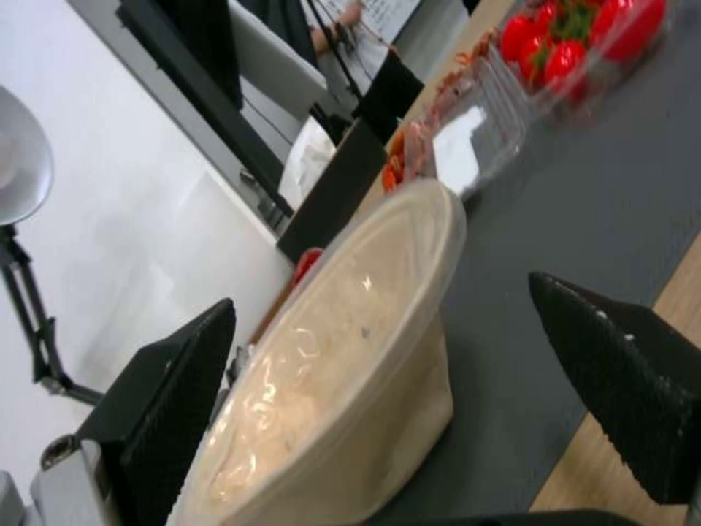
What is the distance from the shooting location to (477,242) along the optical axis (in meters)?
0.267

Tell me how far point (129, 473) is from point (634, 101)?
27.8 centimetres

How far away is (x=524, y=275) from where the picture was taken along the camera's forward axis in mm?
207

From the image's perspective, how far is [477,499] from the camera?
0.511 feet

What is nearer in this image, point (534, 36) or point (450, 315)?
point (450, 315)

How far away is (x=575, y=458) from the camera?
133 mm

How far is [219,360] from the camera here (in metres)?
0.107

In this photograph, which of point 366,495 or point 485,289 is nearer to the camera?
point 366,495

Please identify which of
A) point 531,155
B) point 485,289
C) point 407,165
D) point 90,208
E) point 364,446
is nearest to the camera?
point 364,446

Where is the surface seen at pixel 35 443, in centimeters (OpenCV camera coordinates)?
(-58.0, 23.9, 65.3)

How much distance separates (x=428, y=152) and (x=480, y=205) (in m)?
0.107

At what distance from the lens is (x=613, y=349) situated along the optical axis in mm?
82

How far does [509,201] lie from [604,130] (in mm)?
66

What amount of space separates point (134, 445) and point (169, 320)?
0.683 metres

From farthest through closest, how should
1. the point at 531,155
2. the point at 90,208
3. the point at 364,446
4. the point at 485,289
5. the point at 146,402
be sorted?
the point at 90,208 > the point at 531,155 > the point at 485,289 > the point at 364,446 > the point at 146,402

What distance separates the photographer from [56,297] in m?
0.634

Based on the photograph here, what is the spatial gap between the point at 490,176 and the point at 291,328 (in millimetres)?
172

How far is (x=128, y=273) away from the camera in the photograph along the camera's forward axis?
0.655 m

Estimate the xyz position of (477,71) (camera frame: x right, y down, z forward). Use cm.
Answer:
(14.6, -17.0, 40.4)

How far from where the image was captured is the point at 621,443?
8.2cm

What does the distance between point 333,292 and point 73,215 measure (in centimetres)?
60.5

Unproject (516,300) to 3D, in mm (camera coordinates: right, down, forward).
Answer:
(95, 13, 202)

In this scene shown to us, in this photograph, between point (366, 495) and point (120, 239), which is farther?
point (120, 239)
